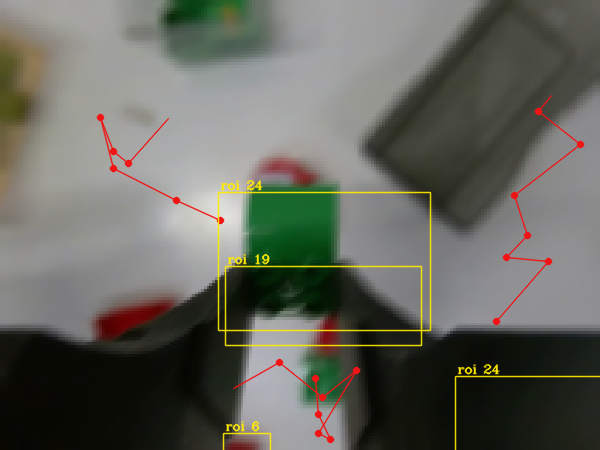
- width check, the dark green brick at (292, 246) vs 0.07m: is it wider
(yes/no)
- No.
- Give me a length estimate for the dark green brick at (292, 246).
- 0.050m.
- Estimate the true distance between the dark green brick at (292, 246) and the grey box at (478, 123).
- 0.203m.
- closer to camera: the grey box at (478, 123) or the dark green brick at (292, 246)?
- The dark green brick.
